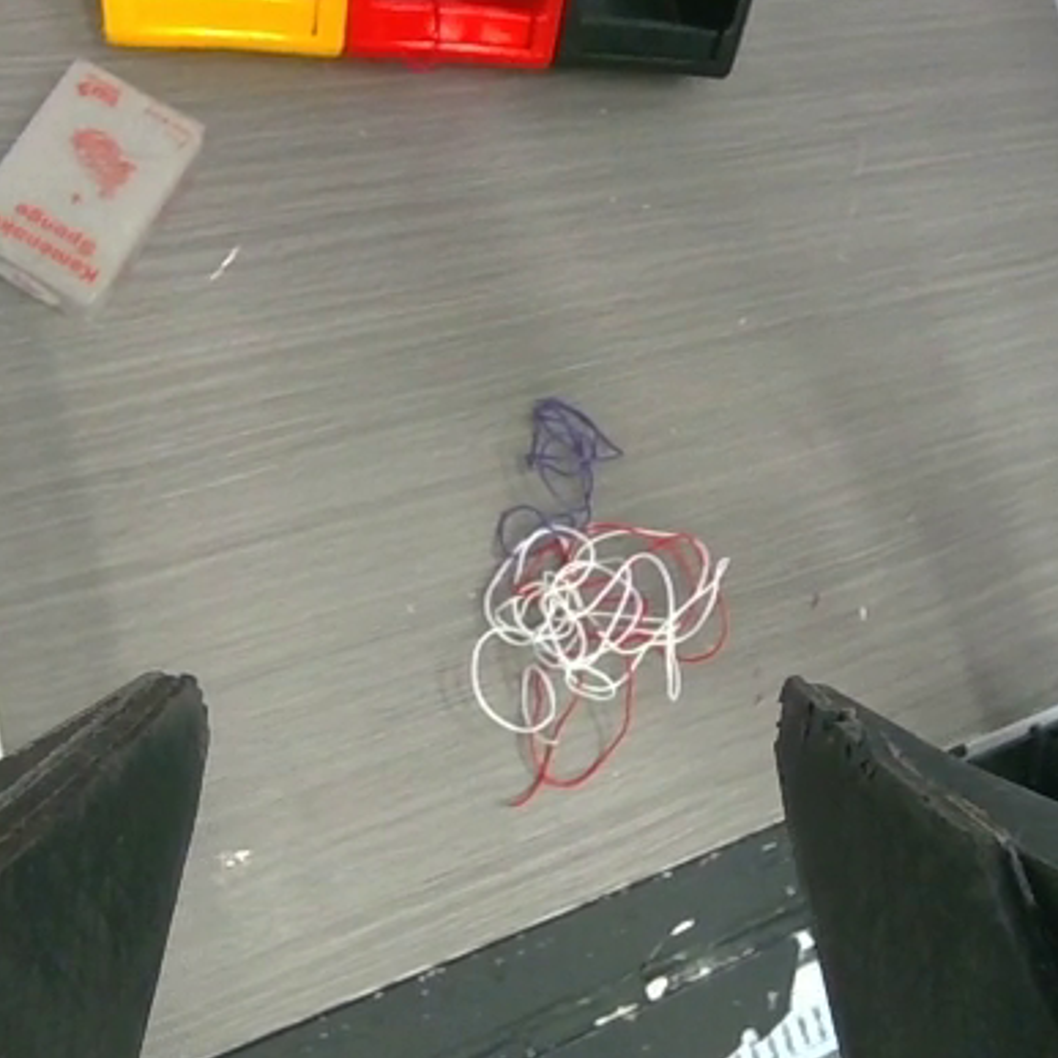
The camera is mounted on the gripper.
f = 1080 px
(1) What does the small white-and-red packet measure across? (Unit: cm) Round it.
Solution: 7 cm
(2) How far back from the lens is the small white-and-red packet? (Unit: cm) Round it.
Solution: 51 cm
